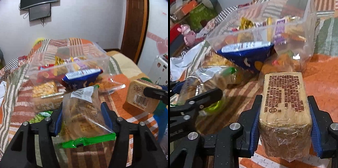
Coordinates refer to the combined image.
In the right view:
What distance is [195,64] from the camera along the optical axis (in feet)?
1.584

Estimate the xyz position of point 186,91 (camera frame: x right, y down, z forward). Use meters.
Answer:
(-0.101, 0.014, 0.197)

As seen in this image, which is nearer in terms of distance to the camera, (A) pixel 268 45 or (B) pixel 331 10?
(A) pixel 268 45

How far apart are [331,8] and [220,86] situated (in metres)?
0.575

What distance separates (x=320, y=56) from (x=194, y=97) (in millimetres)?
225

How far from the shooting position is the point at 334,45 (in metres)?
0.235

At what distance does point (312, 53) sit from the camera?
254 mm

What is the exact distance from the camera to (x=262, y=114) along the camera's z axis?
9.8 centimetres

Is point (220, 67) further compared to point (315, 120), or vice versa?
point (220, 67)

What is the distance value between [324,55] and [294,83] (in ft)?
0.544

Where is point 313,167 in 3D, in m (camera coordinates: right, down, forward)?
(0.059, 0.096, 0.129)

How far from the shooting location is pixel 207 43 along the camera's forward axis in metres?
0.499

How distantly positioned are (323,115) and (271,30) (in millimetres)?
196

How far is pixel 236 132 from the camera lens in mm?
80

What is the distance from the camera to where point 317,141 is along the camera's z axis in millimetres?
70

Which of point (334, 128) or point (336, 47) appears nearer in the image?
point (334, 128)

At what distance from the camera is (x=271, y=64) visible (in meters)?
0.224

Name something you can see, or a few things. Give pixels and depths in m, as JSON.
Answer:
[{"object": "tan wrapped snack block", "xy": [284, 98], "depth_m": 0.106}, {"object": "striped patchwork blanket", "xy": [334, 64], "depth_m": 0.215}]
